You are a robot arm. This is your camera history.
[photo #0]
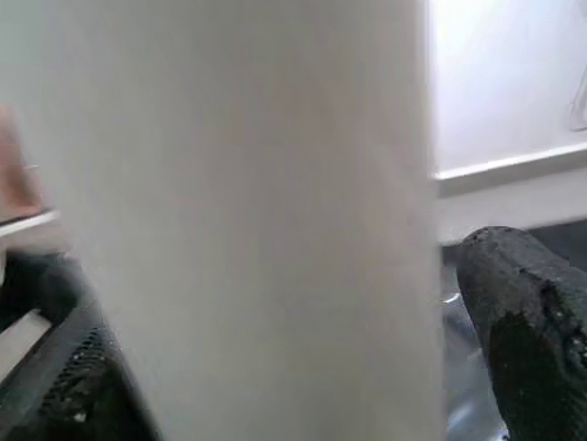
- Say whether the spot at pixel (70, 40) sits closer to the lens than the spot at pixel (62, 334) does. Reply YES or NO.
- YES
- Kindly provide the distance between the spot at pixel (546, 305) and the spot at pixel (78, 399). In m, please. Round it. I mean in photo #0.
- 0.06 m
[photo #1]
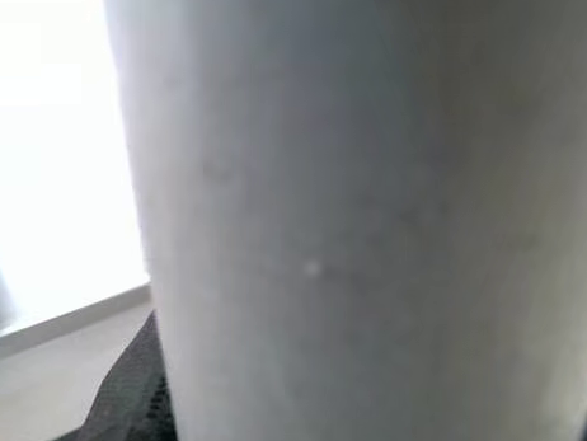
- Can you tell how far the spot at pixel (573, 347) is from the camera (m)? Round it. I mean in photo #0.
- 0.06 m
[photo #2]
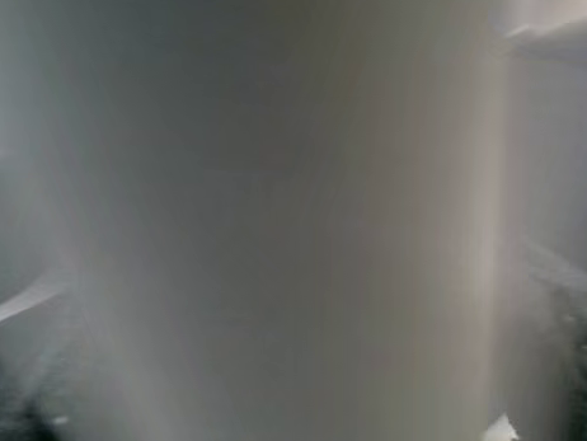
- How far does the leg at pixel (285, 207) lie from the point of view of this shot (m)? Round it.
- 0.08 m
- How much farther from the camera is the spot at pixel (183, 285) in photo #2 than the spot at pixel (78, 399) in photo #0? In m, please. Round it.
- 0.02 m
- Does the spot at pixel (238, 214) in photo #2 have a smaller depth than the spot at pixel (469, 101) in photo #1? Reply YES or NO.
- NO
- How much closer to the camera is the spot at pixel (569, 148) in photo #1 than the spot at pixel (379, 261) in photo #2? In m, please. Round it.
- 0.03 m
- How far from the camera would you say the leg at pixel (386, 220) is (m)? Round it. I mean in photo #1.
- 0.05 m
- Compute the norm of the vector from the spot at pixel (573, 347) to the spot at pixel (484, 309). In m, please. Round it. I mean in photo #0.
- 0.02 m
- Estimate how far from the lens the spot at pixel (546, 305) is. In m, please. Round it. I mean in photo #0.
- 0.07 m
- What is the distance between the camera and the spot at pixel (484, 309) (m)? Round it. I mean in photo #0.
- 0.08 m
